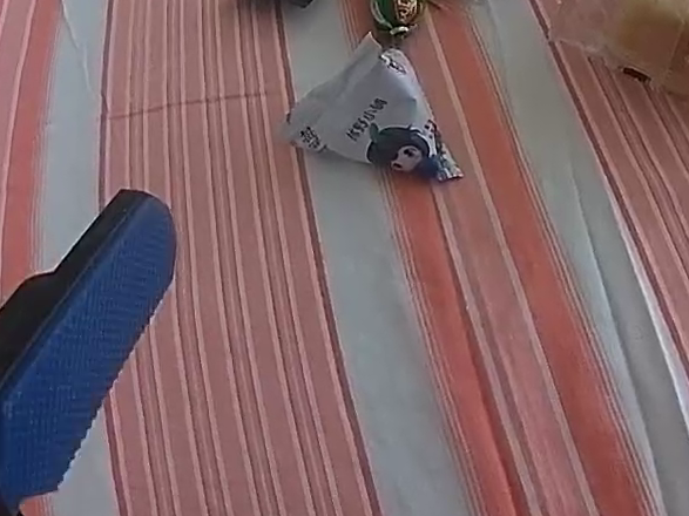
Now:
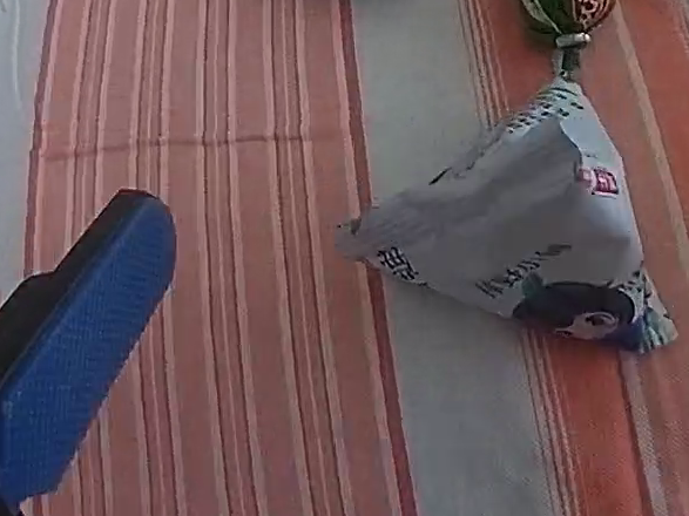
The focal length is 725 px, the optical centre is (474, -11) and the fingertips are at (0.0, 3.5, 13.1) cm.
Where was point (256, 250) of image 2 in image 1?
[237, 150]
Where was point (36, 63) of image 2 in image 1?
[100, 71]
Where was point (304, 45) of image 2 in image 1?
[259, 49]
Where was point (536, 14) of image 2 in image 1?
[380, 20]
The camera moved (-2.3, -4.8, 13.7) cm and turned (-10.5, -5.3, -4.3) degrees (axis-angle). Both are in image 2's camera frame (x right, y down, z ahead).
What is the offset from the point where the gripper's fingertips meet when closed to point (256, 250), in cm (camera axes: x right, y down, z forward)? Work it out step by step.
Match in image 1: (237, 150)
Lens distortion: large, but it has little effect on this depth
Corrected for the turn = (237, 150) rotated by (10.5, 5.3, 4.3) degrees = (308, -2)
Shift in y = -2 − 250 = -252 px
Pixels from centre = -2 − (-11) = 9 px
Depth = (focal length × move down − pixels from centre × move ahead) / shift = (725 × (-4.8) − 9 × 13.7) / (-252) = (-3480 − 123.3) / (-252) = -3603.3 / (-252) = 14.3 cm
Right of the camera ≈ -4.7 cm
Down from the camera ≈ 5.6 cm
From the fingertips = (right, down, depth) − fingertips = (-4.7, 5.6, 14.3) − (0.0, 3.5, 13.1) = (-4.7, 2.1, 1.2) cm
Between the fingers? no
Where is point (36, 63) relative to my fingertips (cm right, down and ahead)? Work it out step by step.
Match in image 1: (100, 71)
Lens distortion: large, but it has little effect on this depth
Corrected for the turn = (100, 71) rotated by (10.5, 5.3, 4.3) degrees = (182, -88)
Shift in y = -88 − 63 = -151 px
Pixels from centre = -88 − (-11) = -77 px
Depth = (focal length × move down − pixels from centre × move ahead) / shift = (725 × (-4.8) − (-77) × 13.7) / (-151) = (-3480 − (-1054.9)) / (-151) = -2425.1 / (-151) = 16.1 cm
Right of the camera ≈ -11.2 cm
Down from the camera ≈ 1.9 cm
From the fingertips = (right, down, depth) − fingertips = (-11.2, 1.9, 16.1) − (0.0, 3.5, 13.1) = (-11.2, -1.6, 3.0) cm
Between the fingers? no
